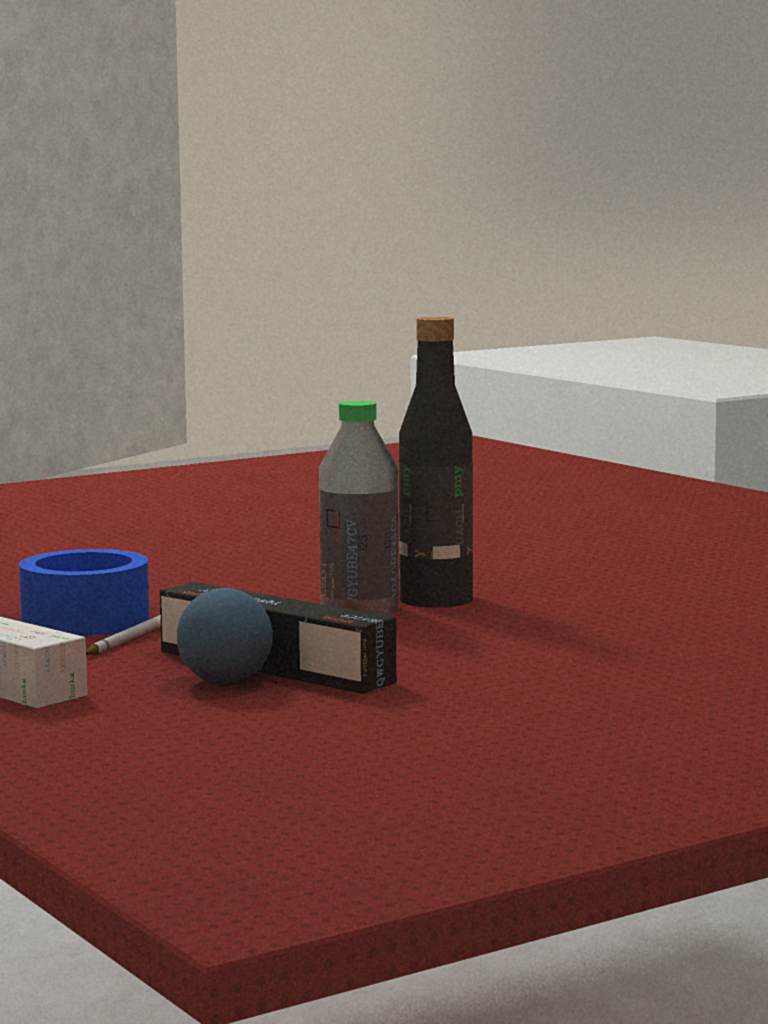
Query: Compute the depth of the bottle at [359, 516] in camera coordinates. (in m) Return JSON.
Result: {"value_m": 1.63}
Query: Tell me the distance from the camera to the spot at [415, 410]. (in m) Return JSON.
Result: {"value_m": 1.67}
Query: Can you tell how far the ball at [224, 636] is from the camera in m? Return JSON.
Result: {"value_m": 1.42}
